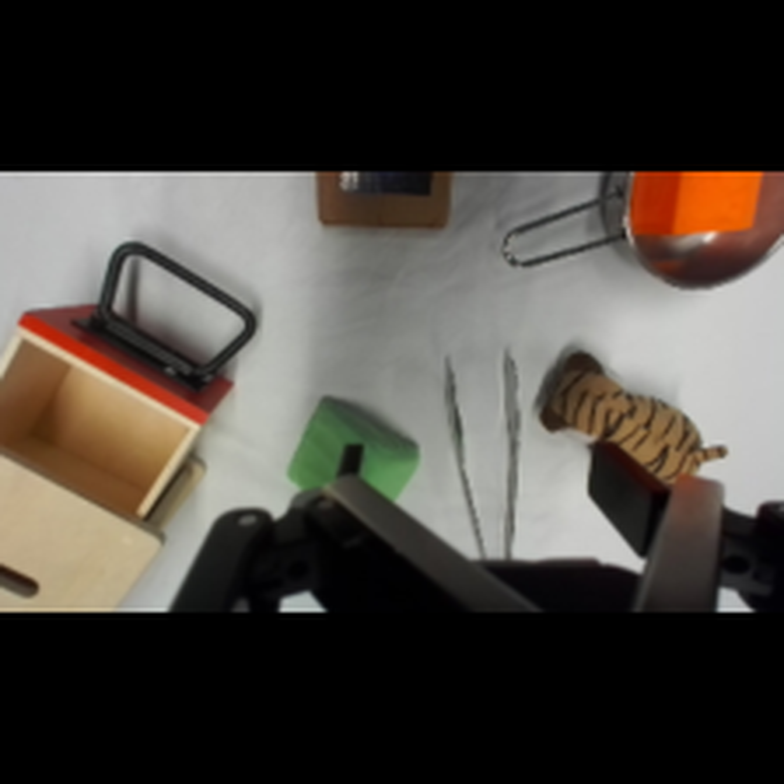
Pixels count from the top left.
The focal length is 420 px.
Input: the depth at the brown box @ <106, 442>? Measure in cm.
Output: 35.9 cm.
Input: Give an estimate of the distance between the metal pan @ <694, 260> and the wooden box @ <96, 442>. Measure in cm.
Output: 51.7 cm.
